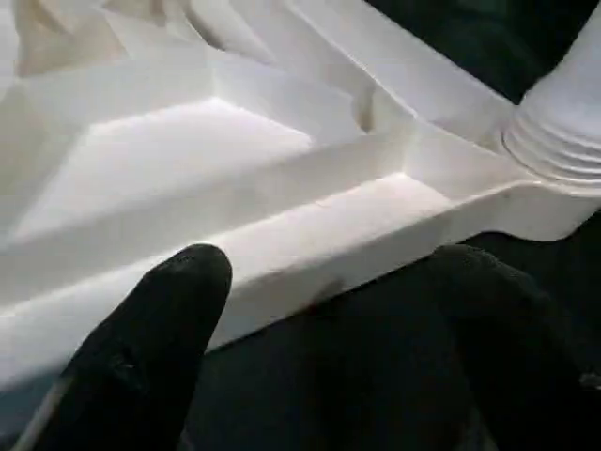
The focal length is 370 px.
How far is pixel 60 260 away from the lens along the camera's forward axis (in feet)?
0.541

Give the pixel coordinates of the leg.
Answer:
[563,123]

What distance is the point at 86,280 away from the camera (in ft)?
0.553
